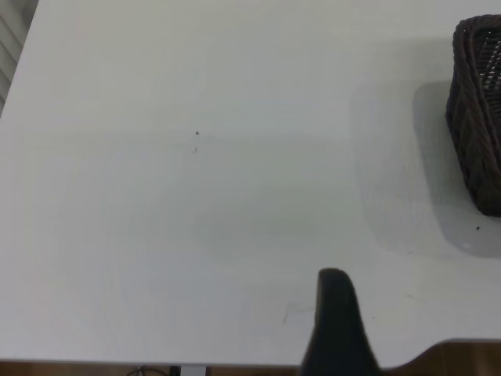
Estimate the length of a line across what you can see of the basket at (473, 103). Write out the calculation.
Real size ≈ 16.8 cm
Opposite edges: (473, 18), (473, 200)
Size in pixels = 200 − 18 = 182 px
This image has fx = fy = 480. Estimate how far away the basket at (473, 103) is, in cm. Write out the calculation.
Distance = focal length × real size / size in pixels = 480 × 16.8 / 182 = 44.3 cm
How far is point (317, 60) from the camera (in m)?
0.56
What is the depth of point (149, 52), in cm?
56.7
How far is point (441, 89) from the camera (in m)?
0.53
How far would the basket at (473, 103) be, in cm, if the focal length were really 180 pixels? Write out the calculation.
Distance = focal length × real size / size in pixels = 180 × 16.8 / 182 = 16.6 cm
